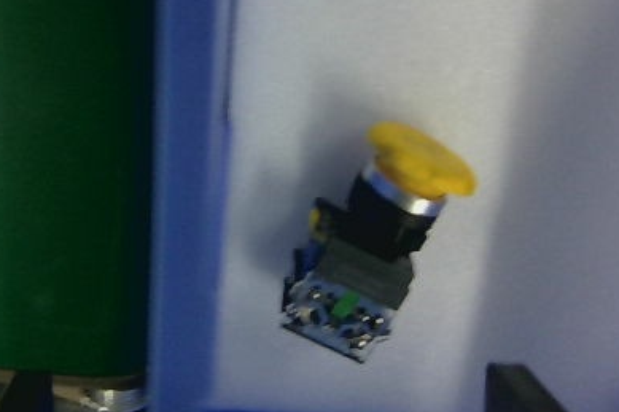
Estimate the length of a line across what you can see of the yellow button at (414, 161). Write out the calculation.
True span ≈ 4.0 cm
Opposite edges: (370, 132), (464, 194)
Apparent span = √((464 - 370)² + (194 - 132)²) = 113 px
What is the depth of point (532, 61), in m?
0.254
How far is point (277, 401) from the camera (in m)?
0.305
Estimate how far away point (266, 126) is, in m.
0.266
